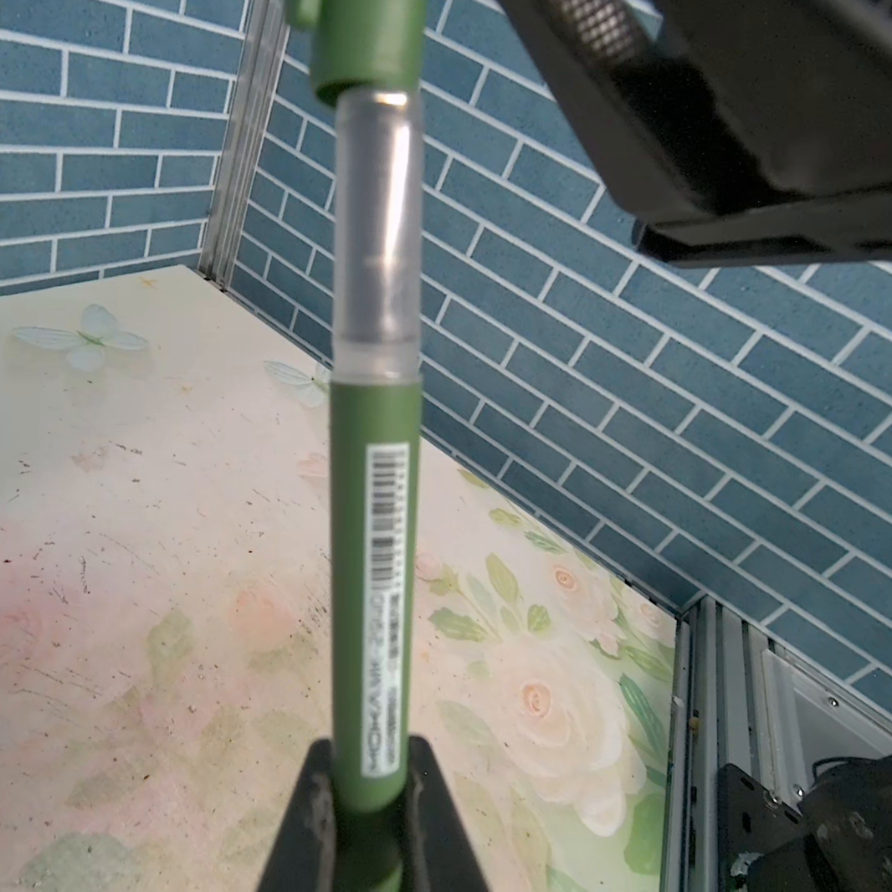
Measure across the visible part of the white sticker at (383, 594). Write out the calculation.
Real span: about 4.4 cm
Endpoints: (380, 777), (387, 444)
Span in the image = sqrt((387 - 380)^2 + (777 - 444)^2) = 333 px
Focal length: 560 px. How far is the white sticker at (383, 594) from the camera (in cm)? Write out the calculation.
Depth = focal length * real span / span in the image = 560 * 4.4 / 333 = 7.4 cm
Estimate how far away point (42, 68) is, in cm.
47.6
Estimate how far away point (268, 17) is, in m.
0.62
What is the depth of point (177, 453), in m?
0.48
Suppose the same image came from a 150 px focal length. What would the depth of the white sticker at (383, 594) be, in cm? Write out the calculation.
Depth = focal length * real span / span in the image = 150 * 4.4 / 333 = 2.0 cm
